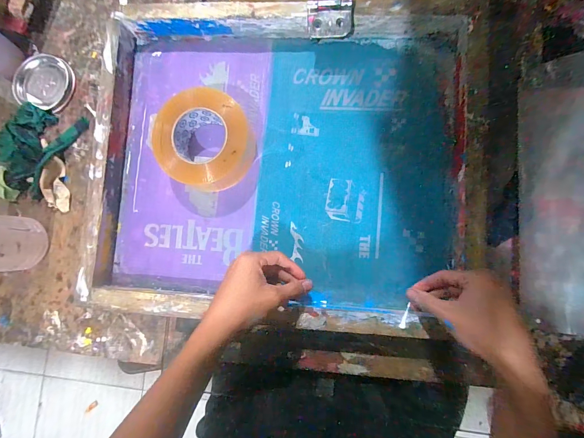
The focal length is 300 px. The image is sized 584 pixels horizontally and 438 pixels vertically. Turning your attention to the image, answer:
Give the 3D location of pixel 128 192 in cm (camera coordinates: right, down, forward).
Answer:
(-25.8, -4.2, 47.3)

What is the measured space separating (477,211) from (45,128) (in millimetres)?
654

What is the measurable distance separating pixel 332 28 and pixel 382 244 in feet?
1.002

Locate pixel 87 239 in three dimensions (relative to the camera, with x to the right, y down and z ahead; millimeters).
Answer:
(-296, 30, 432)

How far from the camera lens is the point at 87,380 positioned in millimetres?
1059

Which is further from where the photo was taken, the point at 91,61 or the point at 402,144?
the point at 91,61

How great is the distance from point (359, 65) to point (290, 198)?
0.224 m

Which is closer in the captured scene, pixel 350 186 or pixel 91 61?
pixel 350 186

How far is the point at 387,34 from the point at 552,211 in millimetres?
340

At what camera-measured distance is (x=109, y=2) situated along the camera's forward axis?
499 millimetres

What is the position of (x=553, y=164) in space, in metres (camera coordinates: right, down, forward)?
(0.362, -0.075, 0.416)

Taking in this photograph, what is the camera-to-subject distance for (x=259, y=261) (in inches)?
14.12

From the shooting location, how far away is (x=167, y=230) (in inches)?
18.06

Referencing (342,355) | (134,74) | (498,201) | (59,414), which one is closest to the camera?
(498,201)

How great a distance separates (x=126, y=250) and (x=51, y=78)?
0.311 meters

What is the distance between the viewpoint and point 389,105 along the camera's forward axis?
438 millimetres

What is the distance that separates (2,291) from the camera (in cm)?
47.5

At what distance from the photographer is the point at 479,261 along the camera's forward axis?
374 millimetres

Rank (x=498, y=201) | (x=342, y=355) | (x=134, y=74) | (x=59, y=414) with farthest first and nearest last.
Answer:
(x=59, y=414) > (x=134, y=74) > (x=342, y=355) > (x=498, y=201)

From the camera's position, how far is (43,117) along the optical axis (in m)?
0.483

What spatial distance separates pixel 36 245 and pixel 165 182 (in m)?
0.212

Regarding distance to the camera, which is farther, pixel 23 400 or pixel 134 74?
pixel 23 400

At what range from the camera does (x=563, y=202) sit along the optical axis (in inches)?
16.03
